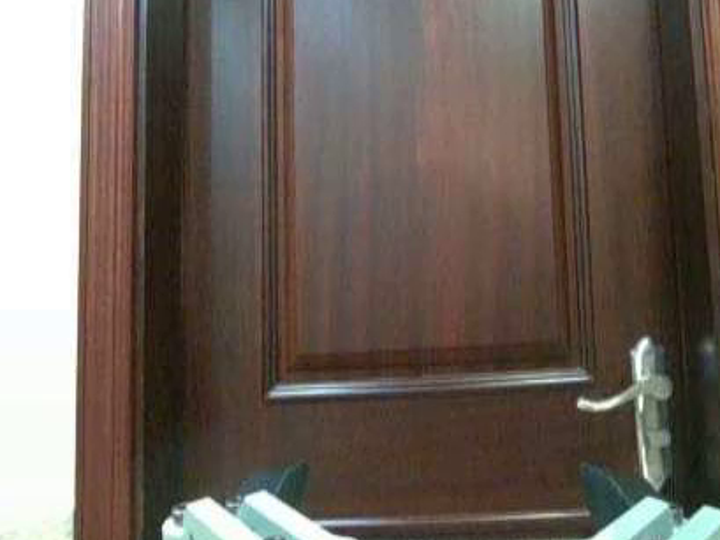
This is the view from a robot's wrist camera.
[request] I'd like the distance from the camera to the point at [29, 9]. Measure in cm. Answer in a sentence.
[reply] The point at [29, 9] lies at roughly 81.5 centimetres from the camera.
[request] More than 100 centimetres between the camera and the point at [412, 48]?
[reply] No
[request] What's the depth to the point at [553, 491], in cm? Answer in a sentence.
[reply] From where the picture was taken, the point at [553, 491] is about 72.5 centimetres away.
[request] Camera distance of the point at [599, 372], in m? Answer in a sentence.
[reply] From the viewpoint of this photo, the point at [599, 372] is 0.732 metres away.
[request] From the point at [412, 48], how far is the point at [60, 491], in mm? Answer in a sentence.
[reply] In the real scene, the point at [412, 48] and the point at [60, 491] are separated by 633 millimetres, point to point.
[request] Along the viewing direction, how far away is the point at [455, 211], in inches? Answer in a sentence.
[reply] From the lens, the point at [455, 211] is about 31.1 inches away.
